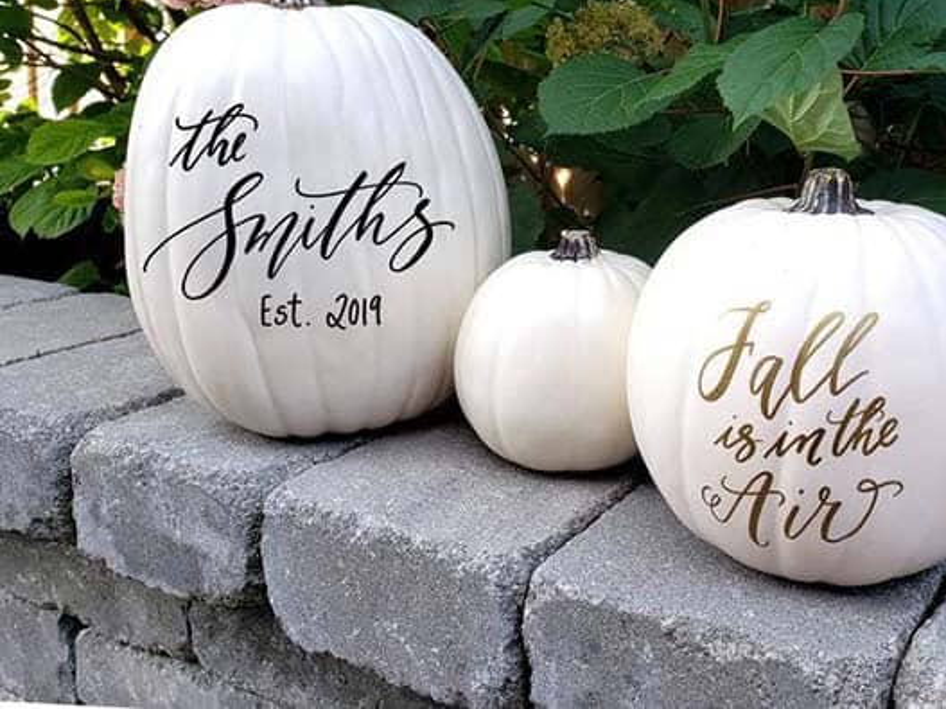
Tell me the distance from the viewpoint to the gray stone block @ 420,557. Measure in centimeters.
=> 113.3
